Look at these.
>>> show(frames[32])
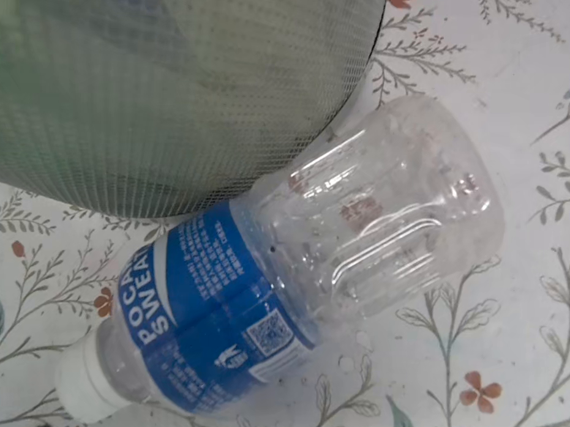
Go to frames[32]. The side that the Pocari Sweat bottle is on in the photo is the right.
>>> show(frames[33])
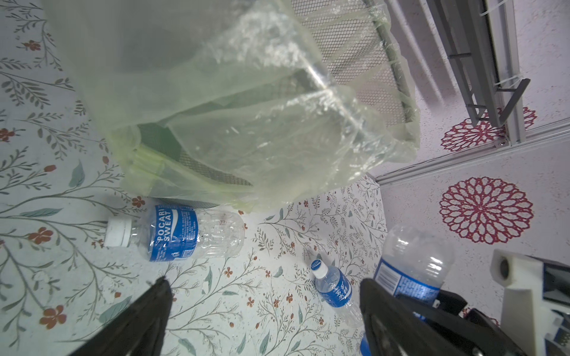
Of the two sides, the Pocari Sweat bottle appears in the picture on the left.
